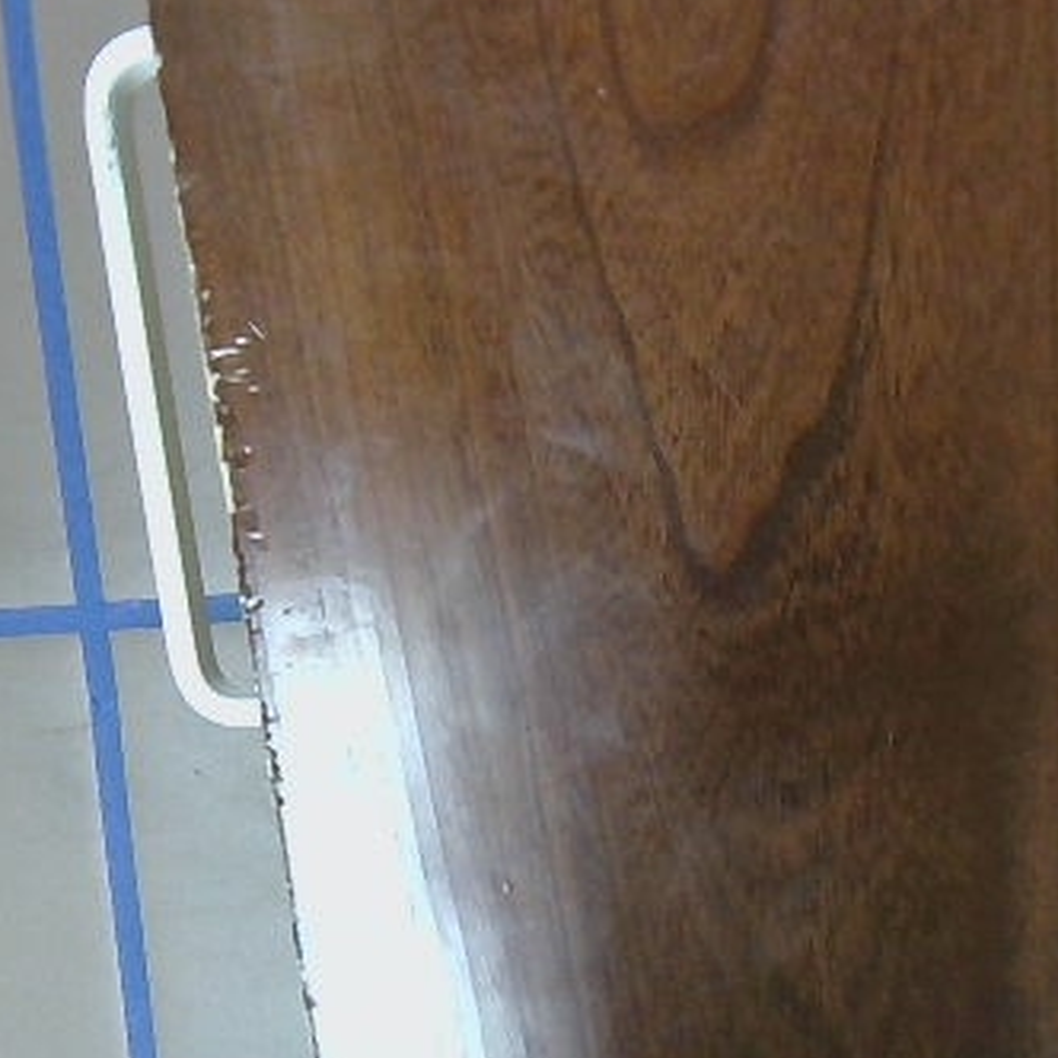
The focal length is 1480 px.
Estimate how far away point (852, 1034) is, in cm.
31.2
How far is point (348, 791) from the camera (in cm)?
31.1
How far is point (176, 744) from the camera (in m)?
0.532
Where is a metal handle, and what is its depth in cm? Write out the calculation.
Position in the image: (129, 62)
Edge pixels: (111, 41), (219, 721)
Size in the image = √((219 − 111)² + (721 − 41)²) = 689 px
Real size ≈ 16.4 cm
Depth = focal length × real size / size in the image = 1480 × 16.4 / 689 = 35.2 cm
